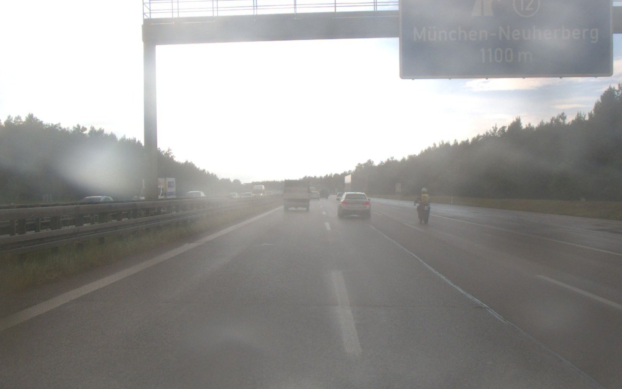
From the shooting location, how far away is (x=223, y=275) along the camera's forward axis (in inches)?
452

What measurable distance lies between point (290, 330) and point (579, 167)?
146 feet

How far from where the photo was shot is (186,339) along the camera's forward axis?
6.57m

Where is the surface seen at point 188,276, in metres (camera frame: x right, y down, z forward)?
(-2.25, 1.44, 11.45)

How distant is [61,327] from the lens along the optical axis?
7.18 meters

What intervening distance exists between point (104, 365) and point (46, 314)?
281cm

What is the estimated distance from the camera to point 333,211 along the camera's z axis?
34.0 meters

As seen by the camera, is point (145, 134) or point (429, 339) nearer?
point (429, 339)

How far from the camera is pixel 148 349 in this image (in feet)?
20.3

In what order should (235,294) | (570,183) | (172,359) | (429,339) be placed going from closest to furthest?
1. (172,359)
2. (429,339)
3. (235,294)
4. (570,183)

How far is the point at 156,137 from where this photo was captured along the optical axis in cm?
2307

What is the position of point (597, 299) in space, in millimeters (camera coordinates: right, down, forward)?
(4281, 1496, 9117)

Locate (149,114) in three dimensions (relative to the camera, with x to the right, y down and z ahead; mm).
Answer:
(-5999, -2832, 23061)

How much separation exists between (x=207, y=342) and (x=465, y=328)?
115 inches

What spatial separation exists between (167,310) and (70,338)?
1723 millimetres

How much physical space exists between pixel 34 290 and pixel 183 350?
4349 millimetres

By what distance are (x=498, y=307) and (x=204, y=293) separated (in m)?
4.31

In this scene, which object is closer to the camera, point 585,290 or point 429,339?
point 429,339

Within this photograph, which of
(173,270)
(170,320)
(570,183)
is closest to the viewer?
(170,320)

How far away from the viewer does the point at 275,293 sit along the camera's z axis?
371 inches

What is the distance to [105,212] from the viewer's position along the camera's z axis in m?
15.1

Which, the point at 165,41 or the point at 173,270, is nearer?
the point at 173,270

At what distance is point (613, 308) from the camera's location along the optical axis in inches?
337
